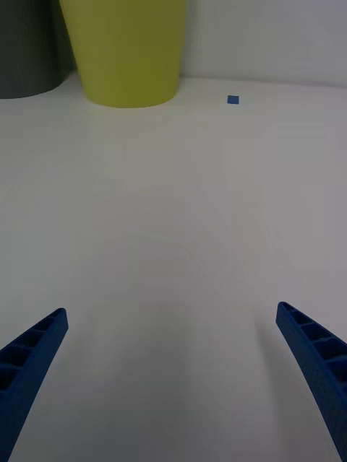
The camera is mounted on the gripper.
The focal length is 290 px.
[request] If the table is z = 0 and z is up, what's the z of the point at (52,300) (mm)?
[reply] 0 mm
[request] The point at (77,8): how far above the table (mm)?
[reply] 119 mm
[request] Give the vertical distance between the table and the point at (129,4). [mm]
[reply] 126 mm
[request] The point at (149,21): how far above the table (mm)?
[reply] 110 mm
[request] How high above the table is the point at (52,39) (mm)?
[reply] 69 mm
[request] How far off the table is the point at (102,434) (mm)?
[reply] 0 mm
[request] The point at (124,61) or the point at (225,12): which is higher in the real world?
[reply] the point at (225,12)
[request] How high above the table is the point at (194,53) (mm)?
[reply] 41 mm
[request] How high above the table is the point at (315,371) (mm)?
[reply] 63 mm
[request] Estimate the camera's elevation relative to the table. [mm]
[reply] 168 mm
